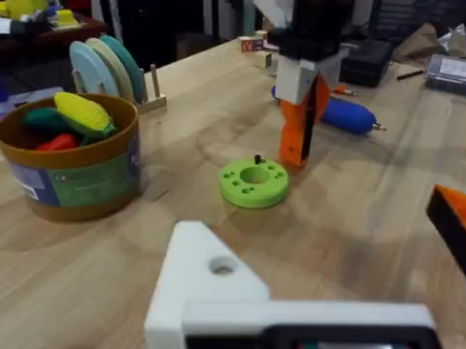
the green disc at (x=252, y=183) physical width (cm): 8
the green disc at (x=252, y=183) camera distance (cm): 46
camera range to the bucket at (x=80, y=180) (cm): 37
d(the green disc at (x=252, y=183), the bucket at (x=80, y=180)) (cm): 20
